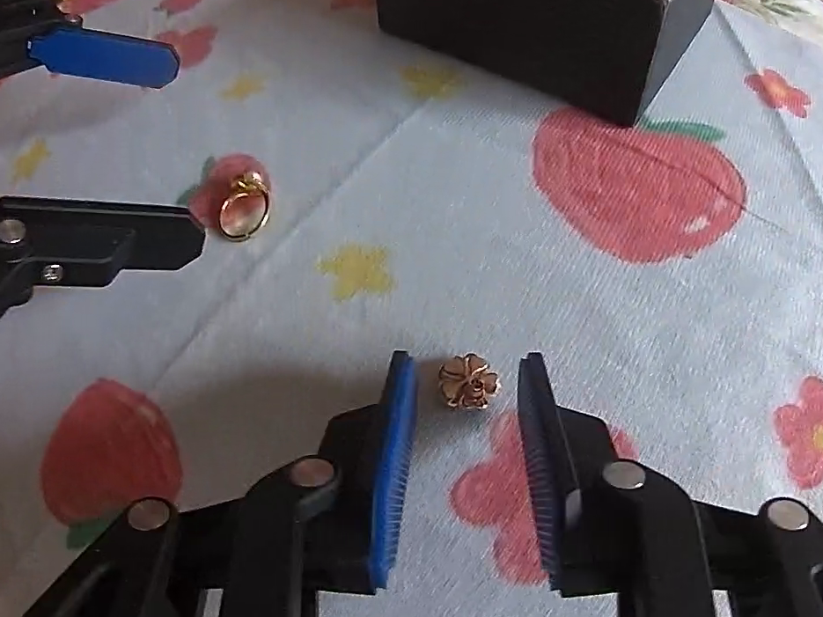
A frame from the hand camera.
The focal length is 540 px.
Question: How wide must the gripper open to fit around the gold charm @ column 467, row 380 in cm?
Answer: 1.4 centimetres

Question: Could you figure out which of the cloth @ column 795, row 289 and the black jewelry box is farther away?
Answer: the black jewelry box

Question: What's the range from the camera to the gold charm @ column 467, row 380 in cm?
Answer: 12.9 centimetres

